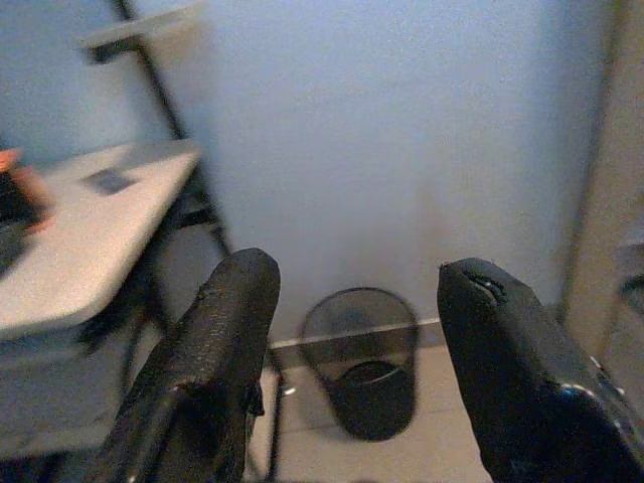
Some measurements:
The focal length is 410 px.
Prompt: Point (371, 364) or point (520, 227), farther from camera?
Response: point (371, 364)

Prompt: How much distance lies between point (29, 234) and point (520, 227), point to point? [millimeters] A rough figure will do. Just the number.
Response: 856

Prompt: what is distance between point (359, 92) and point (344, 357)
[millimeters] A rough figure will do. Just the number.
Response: 626

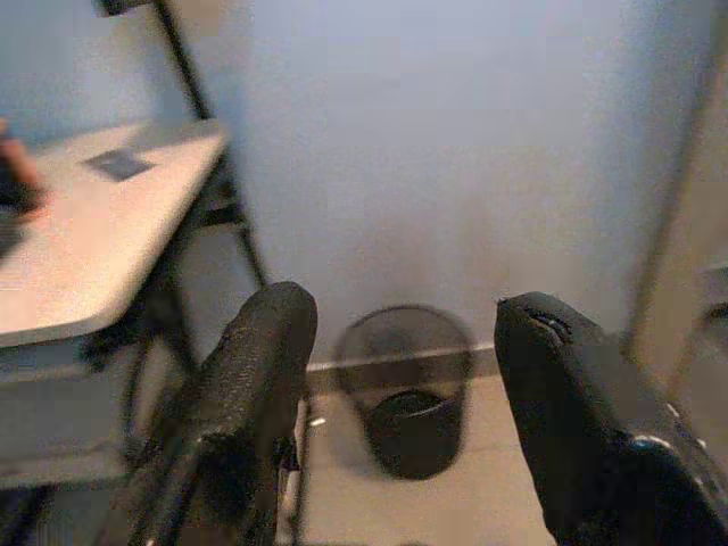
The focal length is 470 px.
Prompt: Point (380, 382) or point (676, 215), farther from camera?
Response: point (380, 382)

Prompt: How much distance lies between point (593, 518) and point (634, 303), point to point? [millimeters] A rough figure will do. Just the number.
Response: 1025

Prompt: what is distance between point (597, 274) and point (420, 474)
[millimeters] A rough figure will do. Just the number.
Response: 526

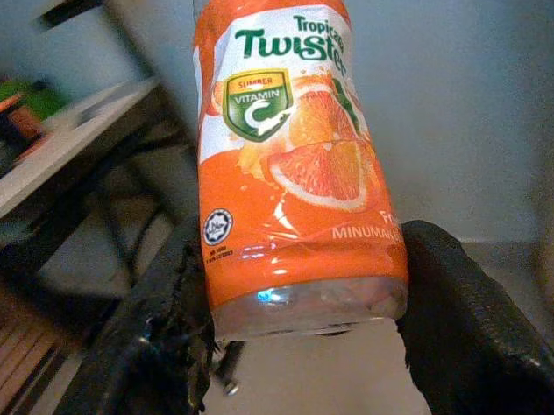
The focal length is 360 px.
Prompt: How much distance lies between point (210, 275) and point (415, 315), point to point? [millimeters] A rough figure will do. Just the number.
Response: 45

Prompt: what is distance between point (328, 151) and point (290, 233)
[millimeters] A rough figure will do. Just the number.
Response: 20

